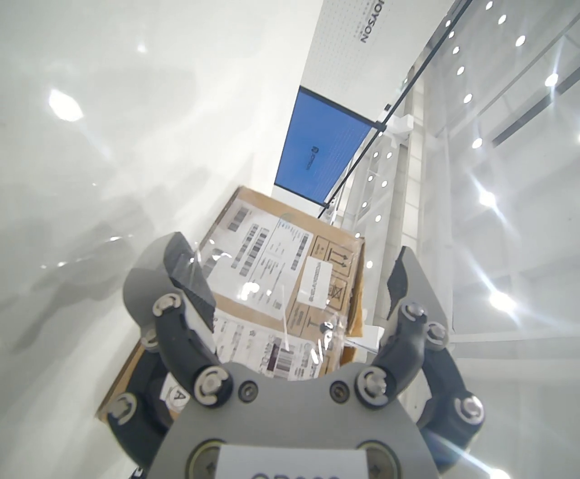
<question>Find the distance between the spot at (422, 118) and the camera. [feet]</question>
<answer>22.3 feet.</answer>
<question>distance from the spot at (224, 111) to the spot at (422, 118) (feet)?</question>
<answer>28.6 feet.</answer>
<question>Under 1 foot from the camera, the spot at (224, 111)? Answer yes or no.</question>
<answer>Yes.</answer>
